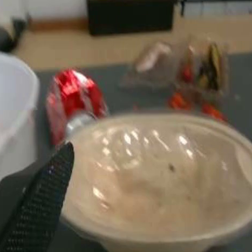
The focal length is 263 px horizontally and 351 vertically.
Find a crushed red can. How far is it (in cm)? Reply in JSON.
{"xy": [72, 100], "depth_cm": 39.5}
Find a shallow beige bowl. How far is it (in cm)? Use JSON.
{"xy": [164, 189], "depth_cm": 28.9}
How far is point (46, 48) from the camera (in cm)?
62.0
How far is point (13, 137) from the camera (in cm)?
24.1
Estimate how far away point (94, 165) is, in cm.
26.9
